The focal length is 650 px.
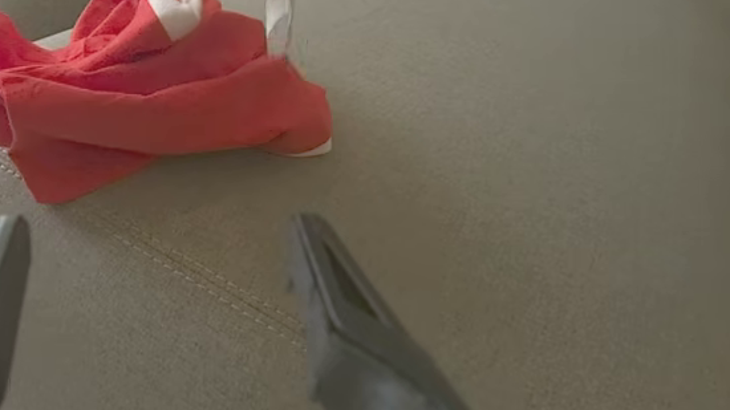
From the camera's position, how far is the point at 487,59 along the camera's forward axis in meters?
0.562

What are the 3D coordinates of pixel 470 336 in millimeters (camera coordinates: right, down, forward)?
(46, 61, 333)

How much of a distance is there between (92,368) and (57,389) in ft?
0.132

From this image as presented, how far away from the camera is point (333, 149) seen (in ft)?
1.288

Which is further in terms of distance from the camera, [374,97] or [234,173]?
[374,97]

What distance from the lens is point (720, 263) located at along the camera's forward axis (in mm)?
422

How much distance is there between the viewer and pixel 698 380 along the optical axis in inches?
13.82

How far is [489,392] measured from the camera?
0.320 m

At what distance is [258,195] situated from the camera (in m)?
0.355

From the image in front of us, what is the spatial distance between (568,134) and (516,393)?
220 millimetres

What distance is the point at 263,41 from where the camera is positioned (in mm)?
359

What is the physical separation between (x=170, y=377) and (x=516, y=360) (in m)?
0.165

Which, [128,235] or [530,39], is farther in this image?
[530,39]

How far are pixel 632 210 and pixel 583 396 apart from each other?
141 millimetres

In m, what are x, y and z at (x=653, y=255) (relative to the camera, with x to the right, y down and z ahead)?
(0.148, 0.026, 0.403)

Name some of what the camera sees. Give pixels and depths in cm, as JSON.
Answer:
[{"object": "seat", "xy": [524, 137], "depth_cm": 46.4}, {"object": "collared garment", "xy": [138, 92], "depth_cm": 31.4}]

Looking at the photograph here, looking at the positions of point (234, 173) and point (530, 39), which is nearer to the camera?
point (234, 173)

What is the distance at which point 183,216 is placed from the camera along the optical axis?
0.338 m
